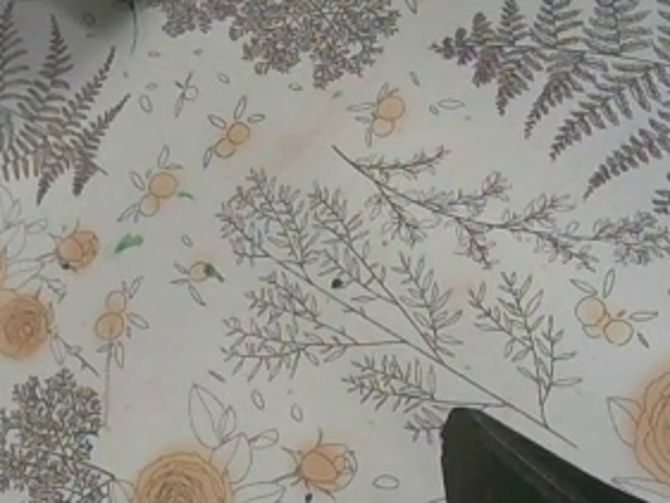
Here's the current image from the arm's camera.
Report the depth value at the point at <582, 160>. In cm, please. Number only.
32.7
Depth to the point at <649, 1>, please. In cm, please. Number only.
34.2
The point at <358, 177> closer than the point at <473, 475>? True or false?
False.
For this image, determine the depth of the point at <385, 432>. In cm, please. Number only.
31.3
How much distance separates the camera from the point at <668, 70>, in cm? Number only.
33.0
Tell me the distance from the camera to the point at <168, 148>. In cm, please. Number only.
38.0
